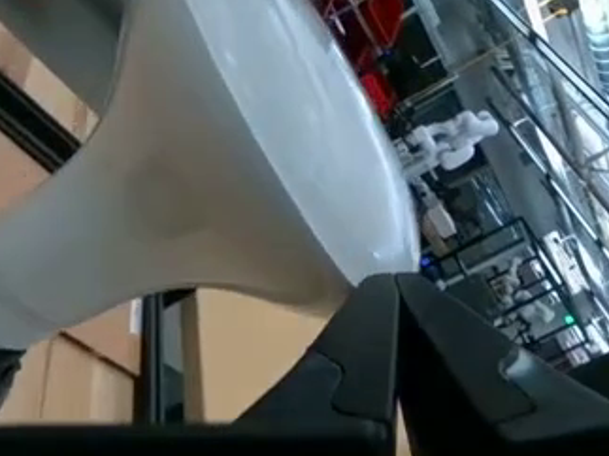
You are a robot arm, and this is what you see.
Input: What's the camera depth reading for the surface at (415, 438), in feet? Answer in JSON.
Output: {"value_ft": 0.3}
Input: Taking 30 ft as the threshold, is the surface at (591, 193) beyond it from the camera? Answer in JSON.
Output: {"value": false}
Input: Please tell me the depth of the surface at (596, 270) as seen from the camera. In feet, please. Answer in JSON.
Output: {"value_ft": 15.6}
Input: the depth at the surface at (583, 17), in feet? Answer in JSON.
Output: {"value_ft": 14.1}
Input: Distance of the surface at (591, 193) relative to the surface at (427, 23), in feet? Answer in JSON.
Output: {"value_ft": 6.2}
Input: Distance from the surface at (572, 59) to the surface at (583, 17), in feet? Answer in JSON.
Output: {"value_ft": 1.2}
